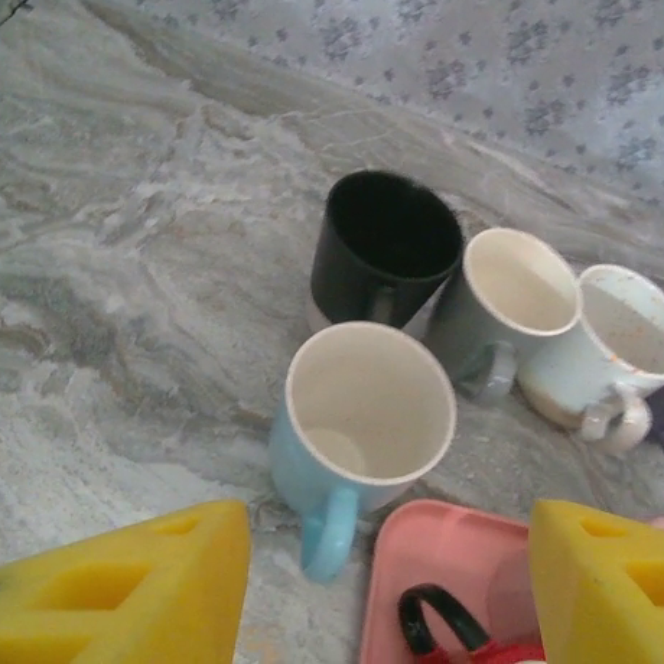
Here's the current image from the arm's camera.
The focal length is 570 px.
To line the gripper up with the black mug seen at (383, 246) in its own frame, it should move 0.1 inches to the left and 1.8 inches down.
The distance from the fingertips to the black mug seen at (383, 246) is 11.5 inches.
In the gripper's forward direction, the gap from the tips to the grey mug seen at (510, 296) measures 11.0 inches.
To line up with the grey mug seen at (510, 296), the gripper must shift right.
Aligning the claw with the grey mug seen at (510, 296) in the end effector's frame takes 3.2 inches to the right and 3.1 inches down.
